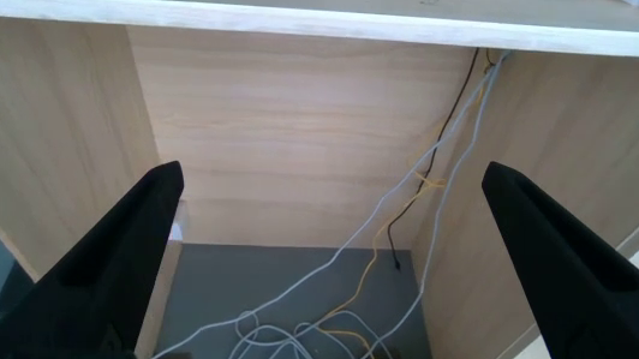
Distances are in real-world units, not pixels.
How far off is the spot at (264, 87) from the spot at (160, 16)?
approximately 59.6 cm

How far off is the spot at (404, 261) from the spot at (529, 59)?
approximately 70.4 cm

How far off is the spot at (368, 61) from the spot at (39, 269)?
approximately 66.9 cm

